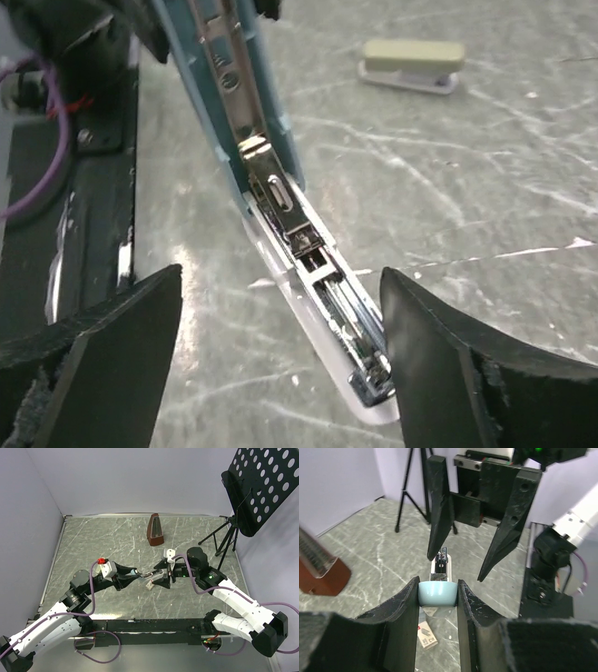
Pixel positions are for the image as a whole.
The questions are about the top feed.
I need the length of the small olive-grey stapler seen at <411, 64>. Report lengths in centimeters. 10.3 cm
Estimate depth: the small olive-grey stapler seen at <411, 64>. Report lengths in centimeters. 45.1 cm
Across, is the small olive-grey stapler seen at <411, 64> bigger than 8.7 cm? No
